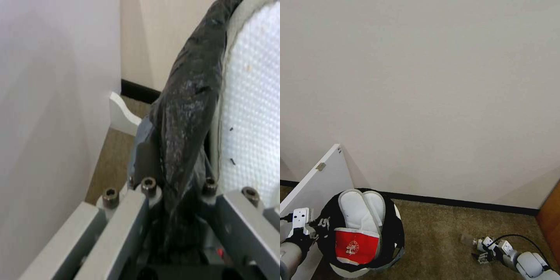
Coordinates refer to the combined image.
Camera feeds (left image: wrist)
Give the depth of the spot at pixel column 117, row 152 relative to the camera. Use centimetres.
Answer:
56.8
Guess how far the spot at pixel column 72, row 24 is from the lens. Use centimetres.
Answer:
26.8
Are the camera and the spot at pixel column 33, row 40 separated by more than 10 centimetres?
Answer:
Yes
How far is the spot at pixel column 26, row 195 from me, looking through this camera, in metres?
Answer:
0.244
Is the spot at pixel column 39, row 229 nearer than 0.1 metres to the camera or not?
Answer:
No
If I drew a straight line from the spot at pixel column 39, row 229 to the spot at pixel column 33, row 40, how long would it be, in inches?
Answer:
8.0
